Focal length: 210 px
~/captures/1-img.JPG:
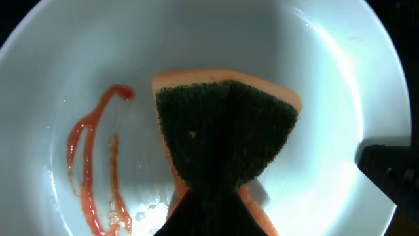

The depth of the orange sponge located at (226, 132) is 8 cm.
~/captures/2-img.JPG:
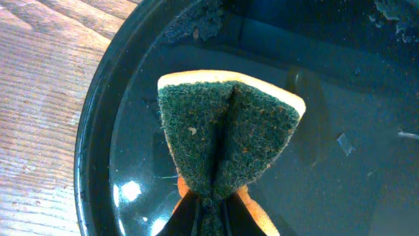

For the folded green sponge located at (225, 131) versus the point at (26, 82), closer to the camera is the folded green sponge located at (225, 131).
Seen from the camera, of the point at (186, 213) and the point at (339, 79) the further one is the point at (339, 79).
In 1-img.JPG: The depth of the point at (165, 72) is 9 cm.
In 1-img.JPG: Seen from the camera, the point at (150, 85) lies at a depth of 9 cm.
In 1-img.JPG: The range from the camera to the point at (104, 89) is 9 cm.
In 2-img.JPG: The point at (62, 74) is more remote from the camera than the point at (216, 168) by 7 cm.
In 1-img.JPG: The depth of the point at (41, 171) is 9 cm.
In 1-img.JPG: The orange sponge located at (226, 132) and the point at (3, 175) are 9 cm apart.
